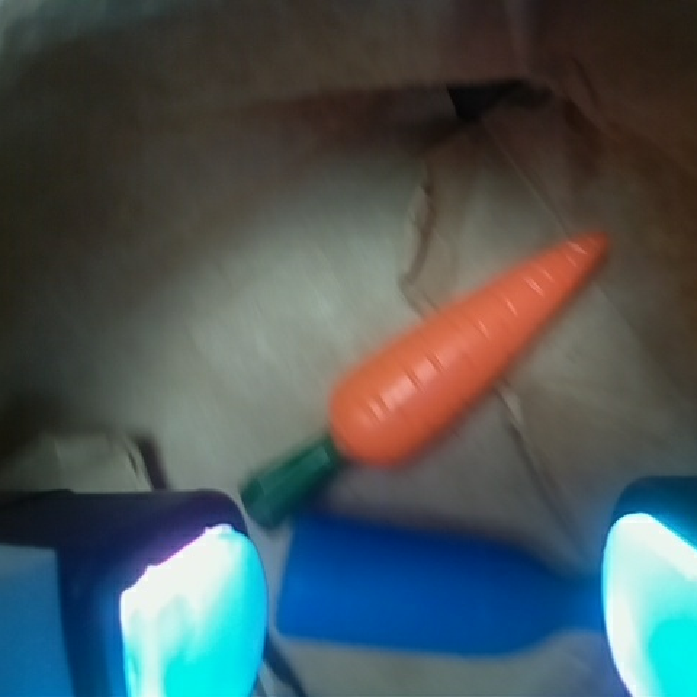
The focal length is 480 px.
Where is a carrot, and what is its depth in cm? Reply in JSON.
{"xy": [407, 392], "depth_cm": 12.7}
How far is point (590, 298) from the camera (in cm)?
15.6
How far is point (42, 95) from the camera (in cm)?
8.4
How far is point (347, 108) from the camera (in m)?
0.14
